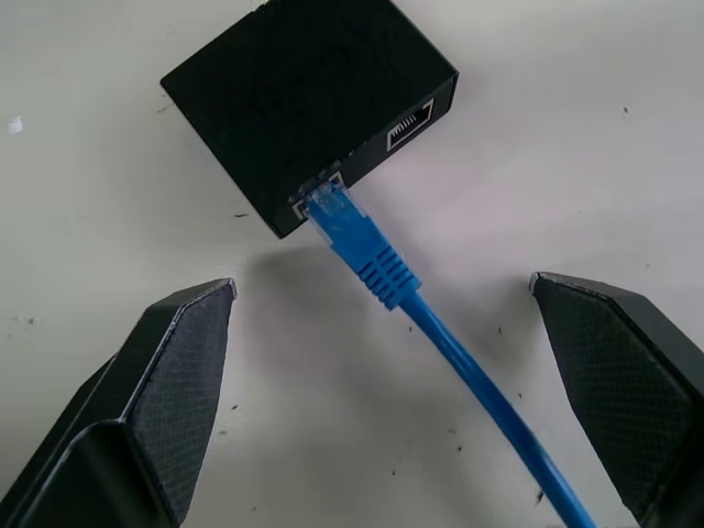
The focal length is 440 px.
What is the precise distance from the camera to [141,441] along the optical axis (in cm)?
5.8

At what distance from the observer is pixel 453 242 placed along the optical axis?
0.109 meters

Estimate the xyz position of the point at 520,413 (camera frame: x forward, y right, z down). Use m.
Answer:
(0.096, 0.039, 0.033)

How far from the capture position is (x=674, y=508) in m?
0.062

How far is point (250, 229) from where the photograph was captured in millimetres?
114

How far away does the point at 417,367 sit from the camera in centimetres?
10.2

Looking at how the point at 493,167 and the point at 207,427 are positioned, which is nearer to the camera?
the point at 207,427

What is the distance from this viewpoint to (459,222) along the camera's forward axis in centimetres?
11.0

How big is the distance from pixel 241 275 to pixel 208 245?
12 mm

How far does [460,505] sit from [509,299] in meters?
0.047

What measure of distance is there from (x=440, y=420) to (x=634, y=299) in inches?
1.88

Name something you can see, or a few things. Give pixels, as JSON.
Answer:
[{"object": "blue Ethernet cable", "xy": [374, 259]}]

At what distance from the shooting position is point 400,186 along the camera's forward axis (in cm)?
11.3

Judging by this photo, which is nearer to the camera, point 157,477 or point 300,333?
point 157,477

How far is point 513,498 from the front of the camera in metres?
0.092

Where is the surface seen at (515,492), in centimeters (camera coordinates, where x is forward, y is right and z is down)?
(9.2, 3.6, 4.9)
